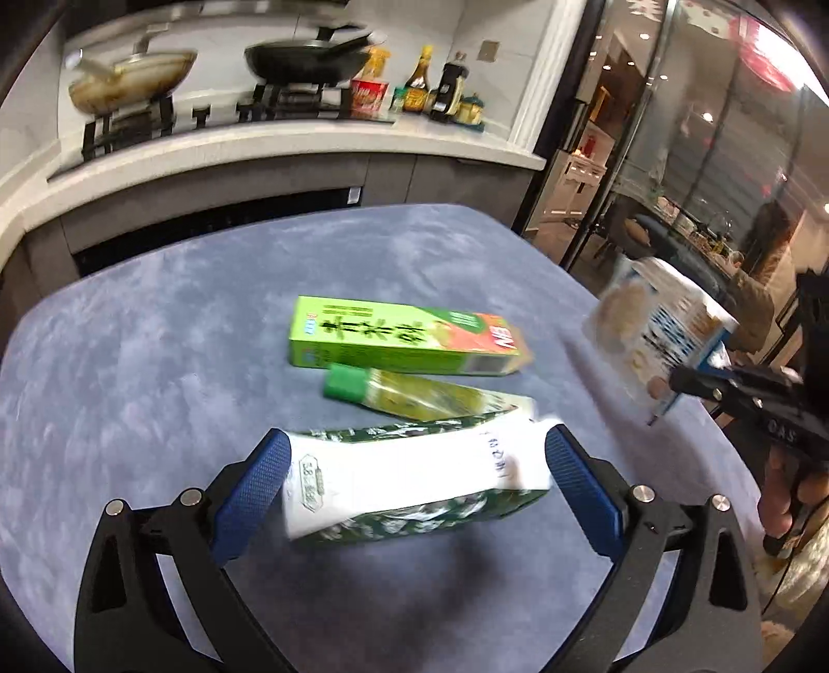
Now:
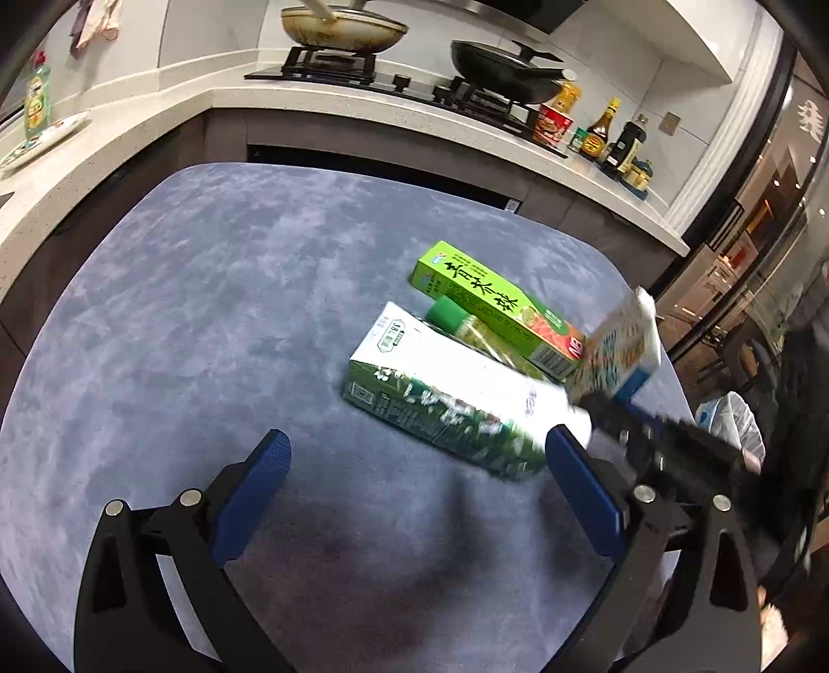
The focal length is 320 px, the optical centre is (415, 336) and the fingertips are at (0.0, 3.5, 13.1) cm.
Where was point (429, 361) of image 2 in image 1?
[368, 482]
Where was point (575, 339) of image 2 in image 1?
[497, 328]
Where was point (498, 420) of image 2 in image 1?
[478, 495]
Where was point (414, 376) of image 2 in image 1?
[365, 513]
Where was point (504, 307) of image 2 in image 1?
[412, 340]
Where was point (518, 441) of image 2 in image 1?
[508, 497]
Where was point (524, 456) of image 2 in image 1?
[515, 503]
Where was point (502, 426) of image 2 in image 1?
[486, 496]
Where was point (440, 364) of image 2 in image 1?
[382, 477]
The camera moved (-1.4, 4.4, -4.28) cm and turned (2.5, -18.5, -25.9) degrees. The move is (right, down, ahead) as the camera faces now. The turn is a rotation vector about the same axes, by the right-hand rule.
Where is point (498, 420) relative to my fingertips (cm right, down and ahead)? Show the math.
Match in image 1: (478, 495)
Lens distortion: too large to triangulate
Depth: about 14.8 cm
Right of the camera: about 4.1 cm
Down from the camera: about 4.1 cm
From the fingertips = (right, down, depth) - fingertips = (4.1, 4.1, 14.8) - (0.0, 3.5, 13.1) = (4.1, 0.6, 1.7) cm
Is that point where the fingertips would close? maybe
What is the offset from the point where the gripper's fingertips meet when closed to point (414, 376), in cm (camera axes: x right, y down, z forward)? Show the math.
Match in image 1: (365, 513)
Lens distortion: too large to triangulate
Depth: about 14.9 cm
Right of the camera = (x - centre x) * depth / focal length = (414 - 415) * 14.9 / 320 = 0.0 cm
Down from the camera = (y - centre y) * depth / focal length = (376 - 336) * 14.9 / 320 = 1.9 cm
From the fingertips = (right, down, depth) - fingertips = (0.0, 1.9, 14.9) - (0.0, 3.5, 13.1) = (0.0, -1.6, 1.8) cm
Is that point where the fingertips would close? no
